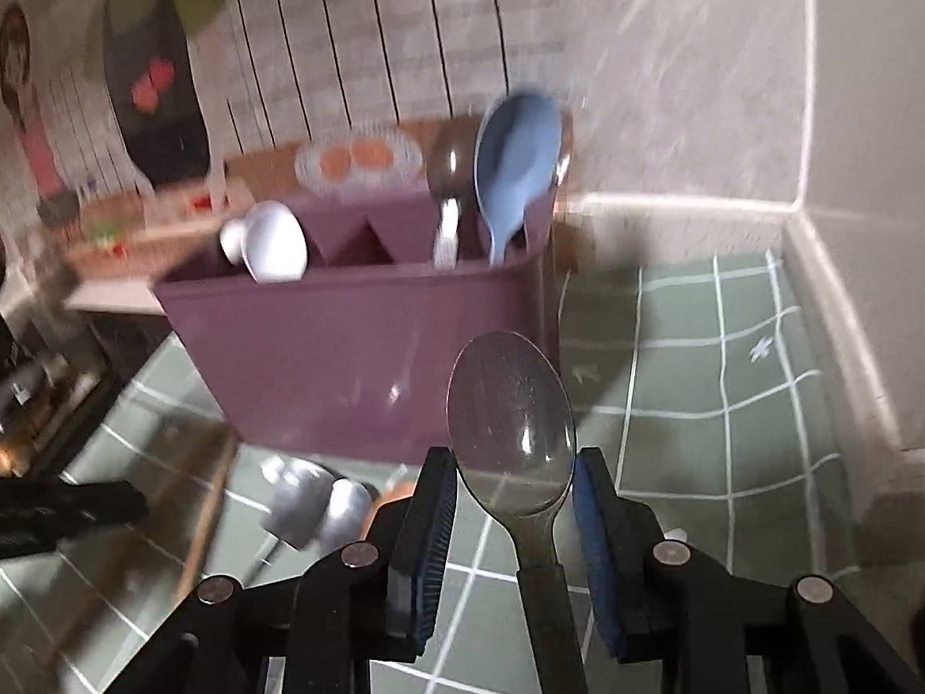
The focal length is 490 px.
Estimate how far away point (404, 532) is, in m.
0.08
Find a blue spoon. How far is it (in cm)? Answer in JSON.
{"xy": [518, 139], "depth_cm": 18.9}
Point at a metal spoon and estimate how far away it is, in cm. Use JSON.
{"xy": [447, 171], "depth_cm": 21.0}
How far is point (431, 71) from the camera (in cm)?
28.0
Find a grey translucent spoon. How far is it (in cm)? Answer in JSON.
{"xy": [496, 367], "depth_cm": 14.9}
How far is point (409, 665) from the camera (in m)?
0.15
